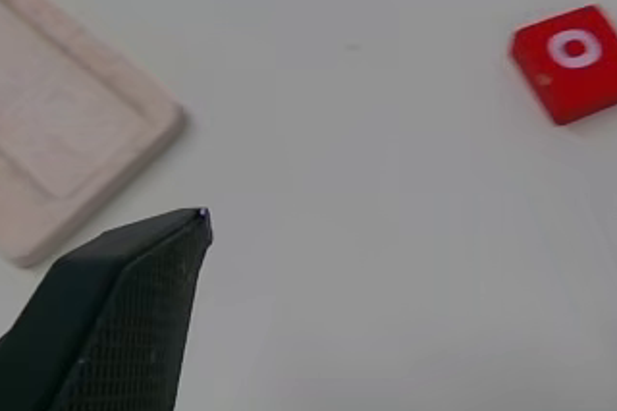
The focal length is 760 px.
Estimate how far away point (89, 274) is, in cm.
7.4
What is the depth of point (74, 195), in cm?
21.9
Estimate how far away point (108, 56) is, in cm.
24.0
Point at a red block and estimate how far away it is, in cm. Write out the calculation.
Pixel: (573, 56)
Opposite edges: (549, 19), (605, 107)
Span in the image = √((605 − 549)² + (107 − 19)²) = 104 px
Physical span ≈ 3.2 cm
Distance = focal length × physical span / span in the image = 760 × 3.2 / 104 = 23.4 cm
